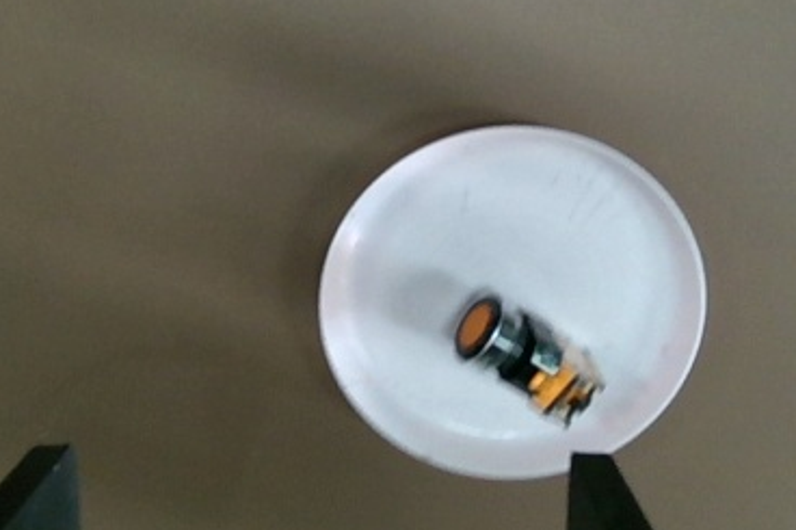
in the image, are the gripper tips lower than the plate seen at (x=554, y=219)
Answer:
yes
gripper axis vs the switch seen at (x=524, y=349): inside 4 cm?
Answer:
no
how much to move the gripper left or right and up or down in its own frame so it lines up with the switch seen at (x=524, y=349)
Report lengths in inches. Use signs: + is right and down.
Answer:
[+3.1, +2.0]
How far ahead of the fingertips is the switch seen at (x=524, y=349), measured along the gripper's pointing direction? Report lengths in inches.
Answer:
8.9
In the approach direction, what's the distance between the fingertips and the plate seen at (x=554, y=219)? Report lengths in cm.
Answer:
24.7
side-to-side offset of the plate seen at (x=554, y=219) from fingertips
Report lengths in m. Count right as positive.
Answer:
+0.095
